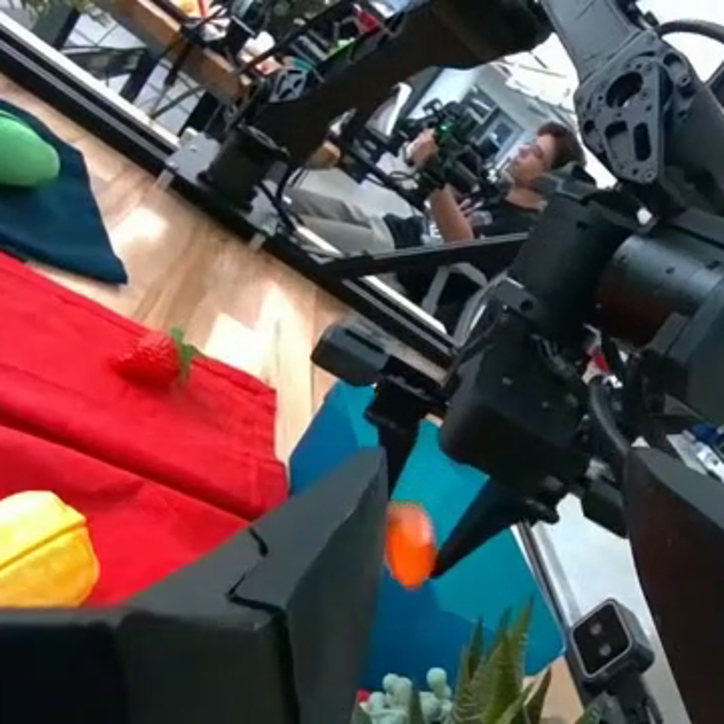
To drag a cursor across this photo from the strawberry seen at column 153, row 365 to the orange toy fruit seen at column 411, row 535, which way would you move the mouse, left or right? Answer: right
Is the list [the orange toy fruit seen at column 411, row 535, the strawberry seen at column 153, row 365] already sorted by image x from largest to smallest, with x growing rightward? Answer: yes
